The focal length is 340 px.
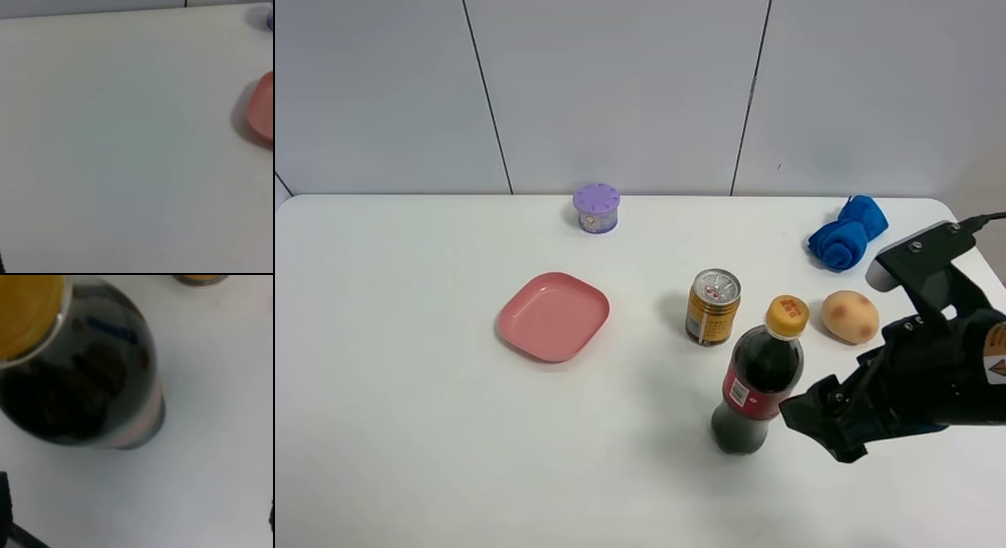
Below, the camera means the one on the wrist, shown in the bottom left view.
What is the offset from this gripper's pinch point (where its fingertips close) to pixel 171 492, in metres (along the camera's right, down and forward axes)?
(0.025, 0.035, 0.160)

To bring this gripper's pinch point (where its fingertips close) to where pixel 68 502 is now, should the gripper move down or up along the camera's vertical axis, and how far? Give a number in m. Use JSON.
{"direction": "down", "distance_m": 0.044}

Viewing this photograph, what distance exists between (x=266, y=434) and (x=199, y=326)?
0.10 meters

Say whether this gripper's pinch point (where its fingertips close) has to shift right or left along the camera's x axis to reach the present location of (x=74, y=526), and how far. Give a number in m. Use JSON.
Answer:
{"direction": "left", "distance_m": 0.054}

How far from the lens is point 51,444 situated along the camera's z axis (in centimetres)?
29.2

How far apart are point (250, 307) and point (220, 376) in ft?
0.21

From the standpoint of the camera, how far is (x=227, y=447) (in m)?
0.28

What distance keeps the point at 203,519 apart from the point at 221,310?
0.17 meters

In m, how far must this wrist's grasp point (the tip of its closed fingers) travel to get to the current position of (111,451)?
0.17

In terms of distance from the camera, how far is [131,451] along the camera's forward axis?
28.6 centimetres

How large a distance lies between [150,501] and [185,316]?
6.27 inches

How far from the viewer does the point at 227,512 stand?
27.5cm

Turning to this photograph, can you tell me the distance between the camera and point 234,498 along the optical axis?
276 mm

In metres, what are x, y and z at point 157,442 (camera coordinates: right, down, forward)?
(0.018, 0.025, 0.286)

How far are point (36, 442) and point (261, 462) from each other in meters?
0.19

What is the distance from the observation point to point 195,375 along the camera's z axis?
29.1 cm

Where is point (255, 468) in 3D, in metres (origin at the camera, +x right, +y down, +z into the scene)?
(0.096, 0.046, 0.278)

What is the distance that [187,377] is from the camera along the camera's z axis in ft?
0.95

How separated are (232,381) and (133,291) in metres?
0.12

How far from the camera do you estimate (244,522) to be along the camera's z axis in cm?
27.3

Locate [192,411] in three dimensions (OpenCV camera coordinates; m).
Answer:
(0.047, 0.000, 0.287)

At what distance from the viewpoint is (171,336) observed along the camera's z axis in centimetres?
29.6
